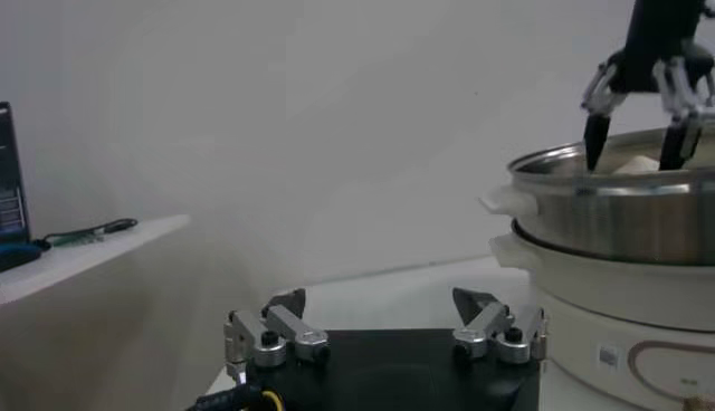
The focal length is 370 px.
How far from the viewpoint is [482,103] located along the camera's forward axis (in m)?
0.690

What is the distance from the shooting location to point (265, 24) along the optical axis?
0.691 meters

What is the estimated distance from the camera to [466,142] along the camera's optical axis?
0.708 metres

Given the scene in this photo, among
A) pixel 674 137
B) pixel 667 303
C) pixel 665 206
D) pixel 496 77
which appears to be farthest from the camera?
pixel 496 77

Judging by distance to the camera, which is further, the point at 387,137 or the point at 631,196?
the point at 387,137

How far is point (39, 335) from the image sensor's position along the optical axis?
35.05 inches

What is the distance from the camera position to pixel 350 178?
29.19 inches

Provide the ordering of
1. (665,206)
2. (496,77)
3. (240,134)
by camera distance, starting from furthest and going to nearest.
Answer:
(240,134) → (496,77) → (665,206)

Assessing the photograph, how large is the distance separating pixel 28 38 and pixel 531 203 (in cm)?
97.3

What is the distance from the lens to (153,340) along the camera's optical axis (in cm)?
86.4

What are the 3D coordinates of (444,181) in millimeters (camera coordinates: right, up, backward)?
(164, 54, -728)

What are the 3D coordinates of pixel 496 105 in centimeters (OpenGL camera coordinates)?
(25.5, 19.4, -68.9)

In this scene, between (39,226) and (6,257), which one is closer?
(6,257)

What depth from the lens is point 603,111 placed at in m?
0.381

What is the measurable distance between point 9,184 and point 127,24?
363 millimetres

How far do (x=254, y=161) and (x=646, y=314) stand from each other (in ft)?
2.182

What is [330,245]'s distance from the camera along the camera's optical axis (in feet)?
2.544

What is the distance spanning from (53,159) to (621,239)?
39.83 inches

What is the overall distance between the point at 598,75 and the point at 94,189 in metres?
0.929

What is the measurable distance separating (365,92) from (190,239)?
489mm

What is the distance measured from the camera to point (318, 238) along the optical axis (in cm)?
77.5

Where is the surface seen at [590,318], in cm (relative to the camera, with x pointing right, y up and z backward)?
(21.2, -10.2, -33.7)

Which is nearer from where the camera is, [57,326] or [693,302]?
[693,302]
